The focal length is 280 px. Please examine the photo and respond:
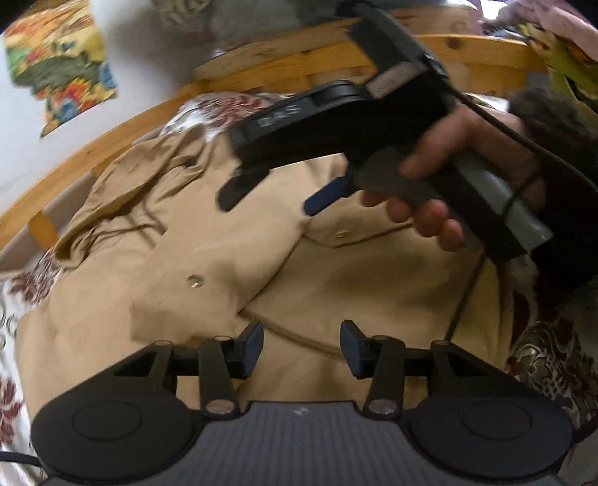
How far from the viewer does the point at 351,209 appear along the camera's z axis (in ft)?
1.046

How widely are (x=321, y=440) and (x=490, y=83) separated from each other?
571 millimetres

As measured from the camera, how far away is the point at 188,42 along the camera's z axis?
607 millimetres

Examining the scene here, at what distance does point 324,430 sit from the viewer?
5.3cm

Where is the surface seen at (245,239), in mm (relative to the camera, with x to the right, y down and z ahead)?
(-69, -24, 333)

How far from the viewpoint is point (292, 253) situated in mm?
298

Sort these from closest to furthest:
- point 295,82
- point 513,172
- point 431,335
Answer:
point 513,172 → point 431,335 → point 295,82

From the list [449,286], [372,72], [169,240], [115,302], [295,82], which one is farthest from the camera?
[295,82]

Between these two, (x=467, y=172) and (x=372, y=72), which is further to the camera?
(x=372, y=72)

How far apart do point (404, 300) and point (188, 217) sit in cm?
31.6

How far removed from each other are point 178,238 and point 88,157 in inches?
13.96

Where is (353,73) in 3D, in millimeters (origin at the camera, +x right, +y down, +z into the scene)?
(103, -383, 474)

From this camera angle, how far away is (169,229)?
36.4cm

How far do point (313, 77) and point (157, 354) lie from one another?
611mm

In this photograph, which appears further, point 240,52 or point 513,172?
point 240,52

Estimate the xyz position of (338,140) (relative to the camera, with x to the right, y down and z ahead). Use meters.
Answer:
(0.018, -0.060, 0.132)

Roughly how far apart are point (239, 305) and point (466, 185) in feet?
0.702

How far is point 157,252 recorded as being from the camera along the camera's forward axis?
344 millimetres

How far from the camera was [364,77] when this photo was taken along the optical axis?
47.1 centimetres

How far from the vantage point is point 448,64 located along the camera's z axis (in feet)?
1.192

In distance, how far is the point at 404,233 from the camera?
0.848 feet

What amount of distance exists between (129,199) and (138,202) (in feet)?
0.062

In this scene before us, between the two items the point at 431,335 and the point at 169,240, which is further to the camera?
the point at 169,240
